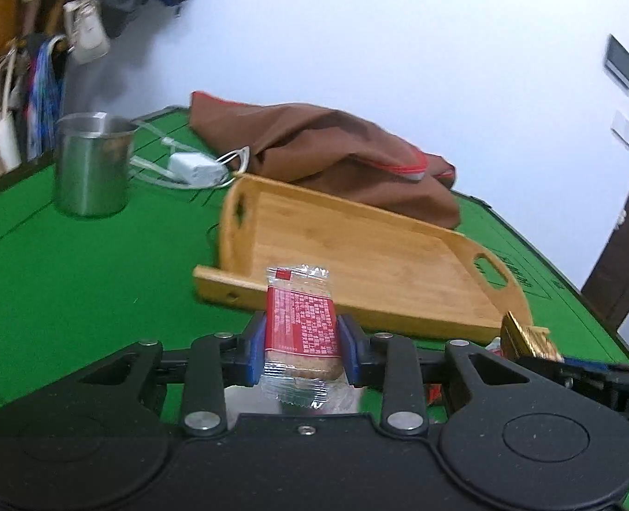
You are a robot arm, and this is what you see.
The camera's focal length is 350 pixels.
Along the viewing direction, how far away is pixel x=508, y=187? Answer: 1021 millimetres
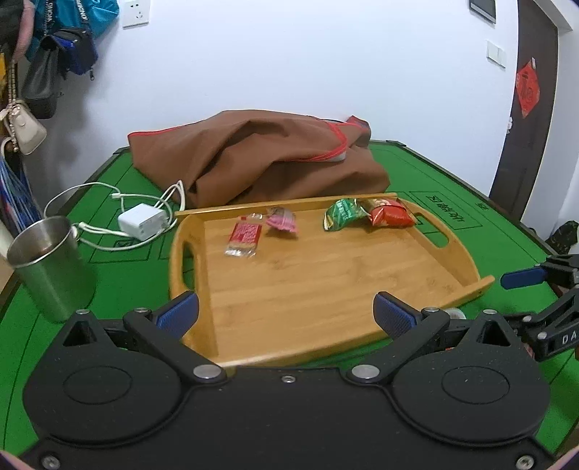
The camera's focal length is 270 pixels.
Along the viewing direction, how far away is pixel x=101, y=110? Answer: 656 millimetres
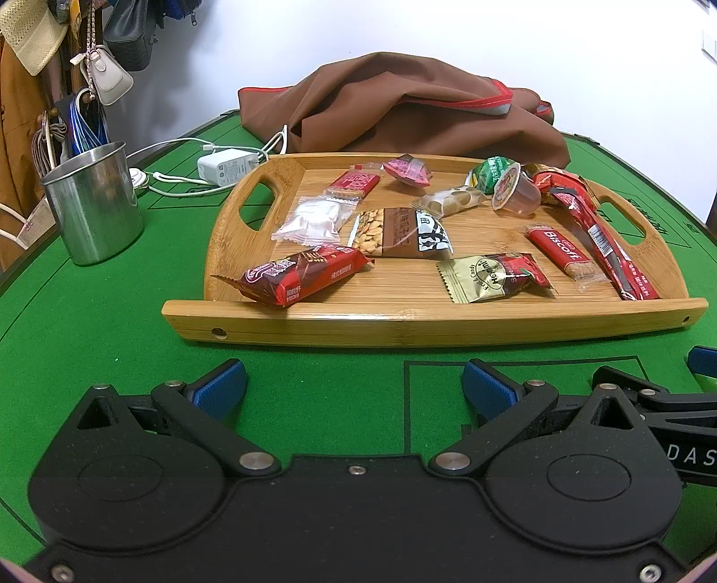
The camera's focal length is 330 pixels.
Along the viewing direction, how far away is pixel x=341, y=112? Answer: 331 millimetres
